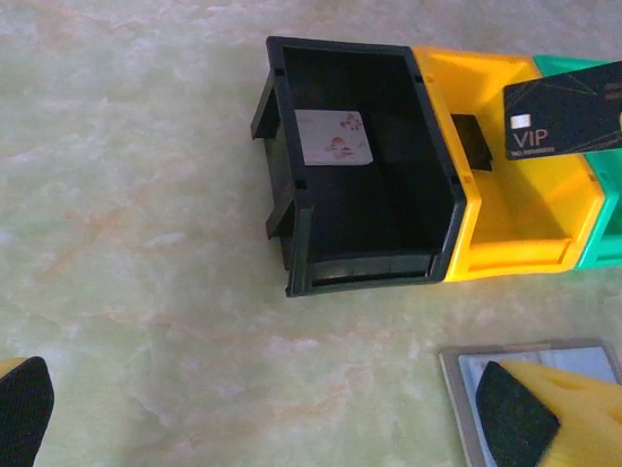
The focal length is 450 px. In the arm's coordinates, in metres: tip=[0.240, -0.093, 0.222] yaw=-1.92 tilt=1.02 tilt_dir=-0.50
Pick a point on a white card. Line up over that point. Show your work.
White card: pixel (334, 139)
Where the gripper would land: (189, 417)
Offset right in the image ≈ 0.104 m
Offset up in the image ≈ 0.223 m
Image right, in the arm's axes = (cos(yaw), sin(yaw)) = (cos(-1.92), sin(-1.92)) = (-0.342, -0.940)
Image up, in the arm's axes = (-sin(yaw), cos(yaw)) = (0.940, -0.342)
Move = offset right × image right + offset up × image up = 0.104 × (-0.342, -0.940) + 0.223 × (0.940, -0.342) = (0.174, -0.174) m
New position = tip + move = (0.240, -0.093) + (0.174, -0.174) = (0.414, -0.267) m
Distance to move = √(0.174² + (-0.174)²) = 0.246 m
Already lined up (within 0.02 m)? 0.246 ≥ 0.02, so no
